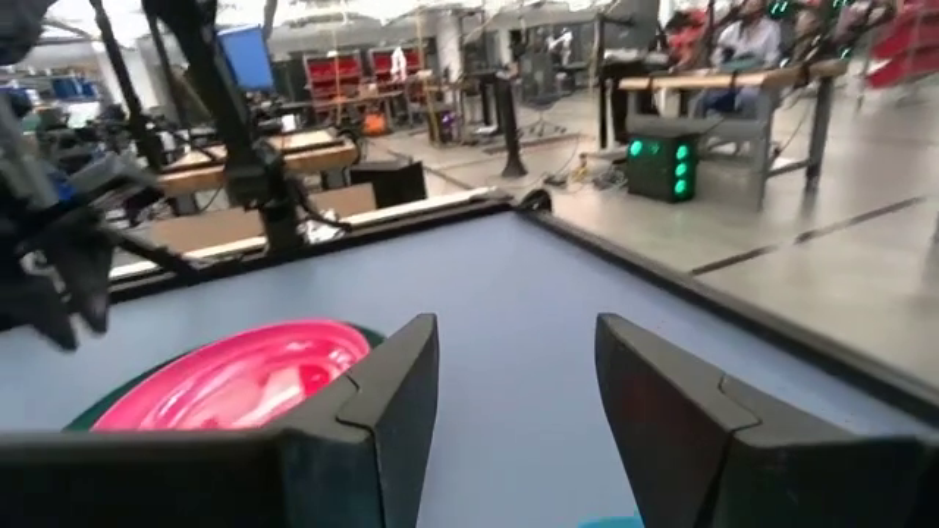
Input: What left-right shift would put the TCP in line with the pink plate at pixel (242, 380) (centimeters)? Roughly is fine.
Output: left 20 centimeters
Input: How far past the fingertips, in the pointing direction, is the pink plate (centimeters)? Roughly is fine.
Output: approx. 23 centimeters
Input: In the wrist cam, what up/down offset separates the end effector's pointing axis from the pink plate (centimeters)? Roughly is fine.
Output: down 17 centimeters
